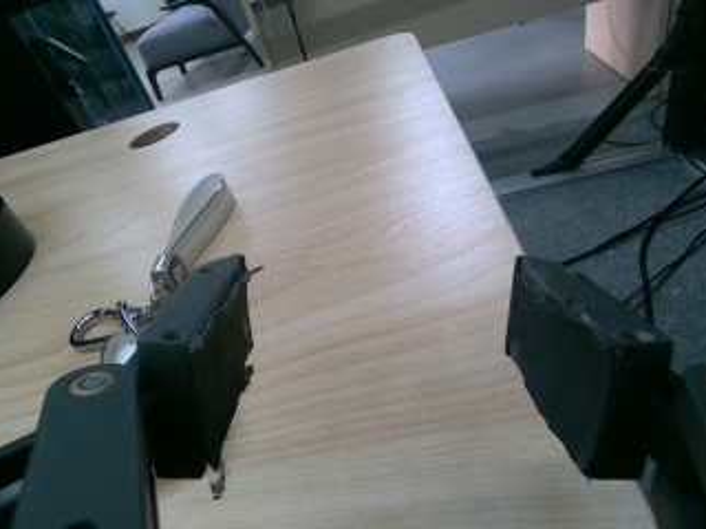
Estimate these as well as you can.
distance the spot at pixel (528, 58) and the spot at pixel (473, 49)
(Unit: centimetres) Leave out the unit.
35.2
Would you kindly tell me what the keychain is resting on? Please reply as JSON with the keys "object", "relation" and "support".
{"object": "keychain", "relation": "on", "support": "wooden desk"}
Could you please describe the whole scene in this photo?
A gripper with two dark, worn jaws is held open over a light wood-grain desk, with a keychain with a strap and metal fittings lying on the left. Beyond the desk there is a cushioned chair with dark legs, and some black cables lie on the grey floor to the right.
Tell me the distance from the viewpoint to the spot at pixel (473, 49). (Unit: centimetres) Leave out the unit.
234.0
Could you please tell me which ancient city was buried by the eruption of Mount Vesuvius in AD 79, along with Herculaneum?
The city was Pompeii.
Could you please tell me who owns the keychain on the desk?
Sorry, the photo can't show that.
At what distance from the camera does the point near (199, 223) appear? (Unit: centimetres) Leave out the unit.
24.7
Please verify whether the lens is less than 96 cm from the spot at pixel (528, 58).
no
